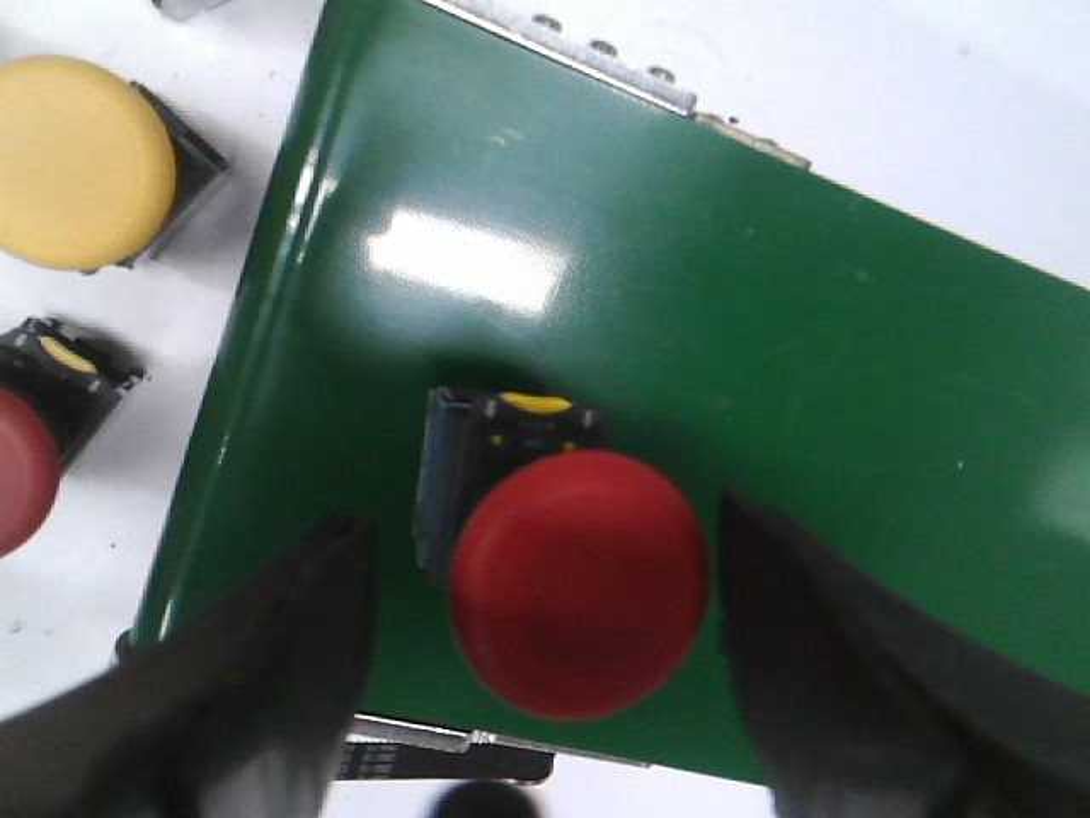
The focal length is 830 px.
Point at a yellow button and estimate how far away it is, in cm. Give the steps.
Position in the image: (89, 171)
Edge pixels: (87, 63), (87, 270)
Apparent size = 270 - 63 = 207 px
Real size ≈ 3.8 cm
Distance = focal length · real size / apparent size = 830 · 3.8 / 207 = 15.2 cm
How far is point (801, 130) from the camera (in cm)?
26.7
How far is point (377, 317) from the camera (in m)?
0.178
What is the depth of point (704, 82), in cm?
25.6
